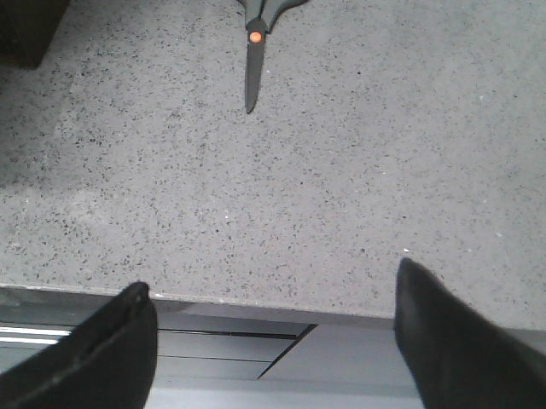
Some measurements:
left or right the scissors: left
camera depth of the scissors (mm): 387
